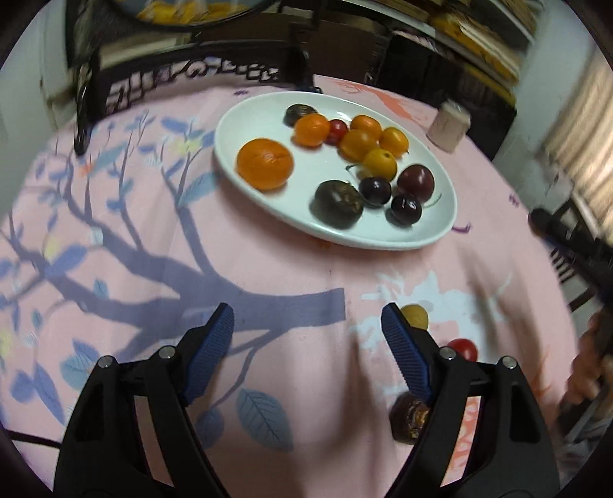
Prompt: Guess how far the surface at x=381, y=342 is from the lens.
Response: 5.7 inches.

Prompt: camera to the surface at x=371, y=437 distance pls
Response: 4.1 inches.

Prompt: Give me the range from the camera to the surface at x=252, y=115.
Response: 9.2 inches.

